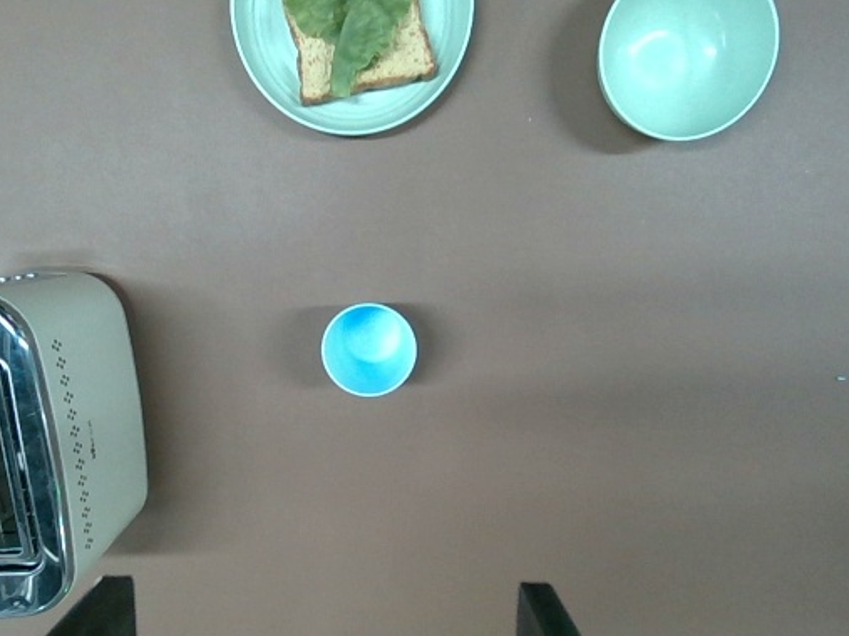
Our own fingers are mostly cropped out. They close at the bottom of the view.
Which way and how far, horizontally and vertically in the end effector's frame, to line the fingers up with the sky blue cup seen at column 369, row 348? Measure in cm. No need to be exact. 1 cm to the right, then 4 cm up
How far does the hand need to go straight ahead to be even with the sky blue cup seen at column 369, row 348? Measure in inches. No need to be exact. 18 in
